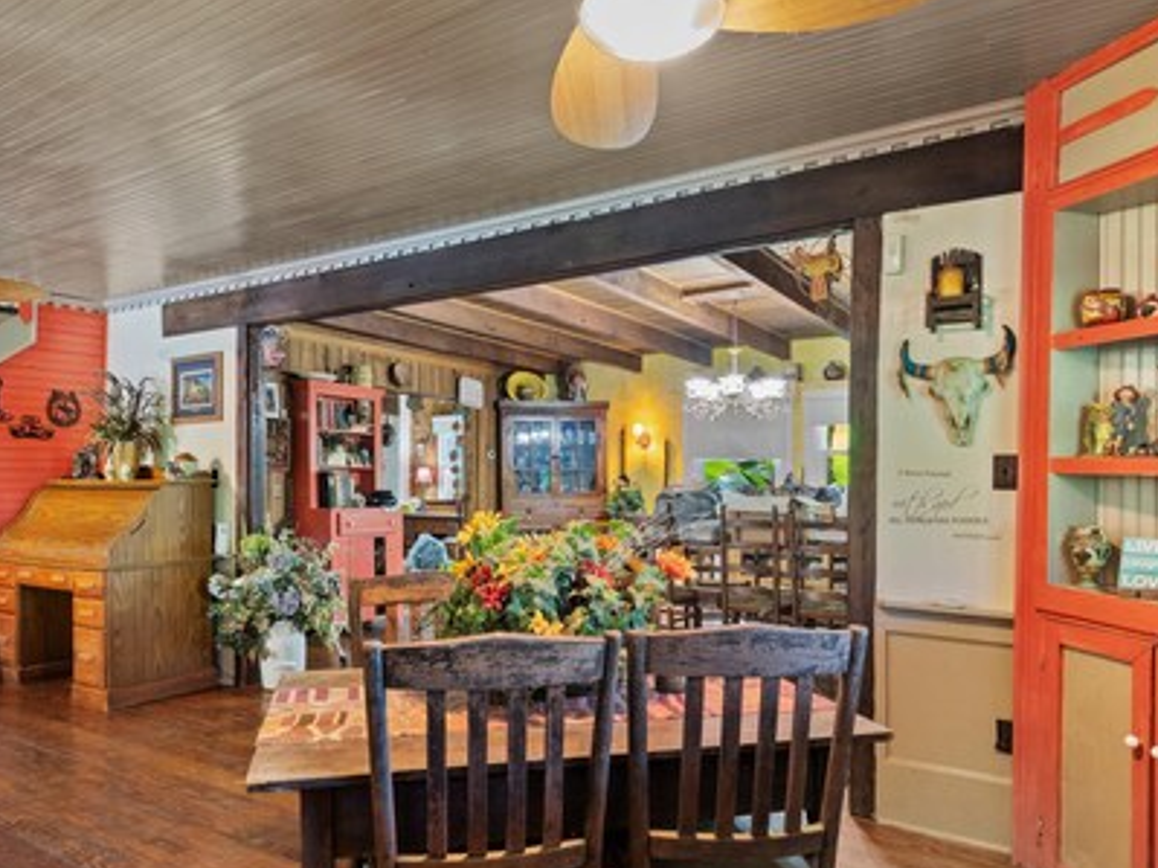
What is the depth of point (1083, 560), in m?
2.717
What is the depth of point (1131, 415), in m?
2.631
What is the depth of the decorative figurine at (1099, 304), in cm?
262.7
